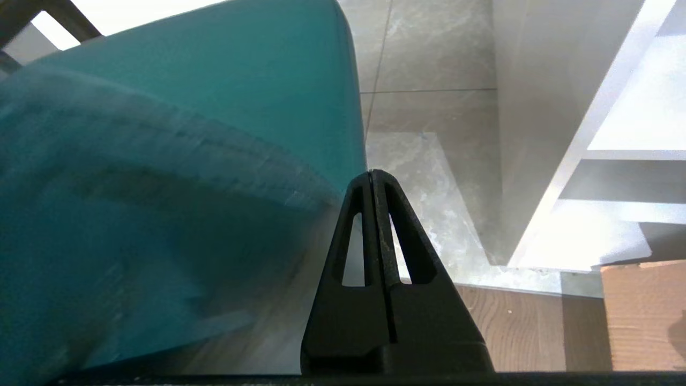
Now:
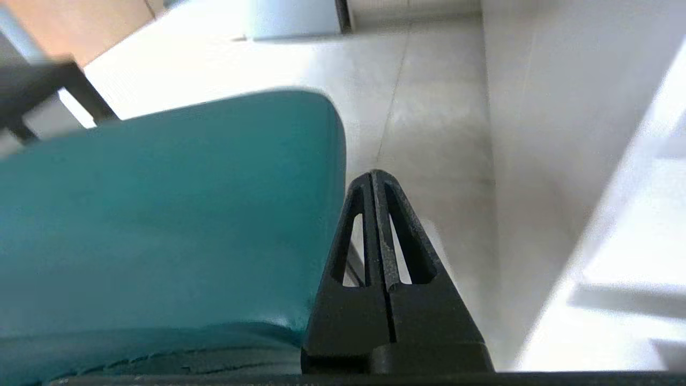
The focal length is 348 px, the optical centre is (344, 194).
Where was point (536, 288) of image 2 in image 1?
[537, 175]
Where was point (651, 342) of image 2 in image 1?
[637, 224]
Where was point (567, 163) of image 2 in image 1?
[575, 44]
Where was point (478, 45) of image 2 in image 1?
out of view
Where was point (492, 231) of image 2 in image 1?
[493, 138]
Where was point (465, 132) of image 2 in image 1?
[467, 40]
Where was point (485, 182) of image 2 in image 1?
[487, 90]
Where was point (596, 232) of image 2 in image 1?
[598, 103]
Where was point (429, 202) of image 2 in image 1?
[430, 114]
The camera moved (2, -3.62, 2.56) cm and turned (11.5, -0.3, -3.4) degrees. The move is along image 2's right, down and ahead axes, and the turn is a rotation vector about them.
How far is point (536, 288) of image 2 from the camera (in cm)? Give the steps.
Same point in image 1: (537, 175)
Lens distortion: small
Corrected for the turn = (537, 175) rotated by (-11.5, 0.3, 3.4) degrees = (541, 257)
Disparity in y = 257 − 288 = -31 px
Pixels from centre = 257 − 194 = 63 px
Depth = (focal length × move down − pixels from centre × move ahead) ÷ disparity = (348 × (-3.62) − 63 × 2.56) ÷ (-31) = (-1259.76 − 161.28) ÷ (-31) = -1421.04 ÷ (-31) = 45.8 cm
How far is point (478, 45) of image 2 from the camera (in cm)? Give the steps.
Same point in image 1: out of view, so can't triangulate
Estimated depth ≈ 155.6 cm
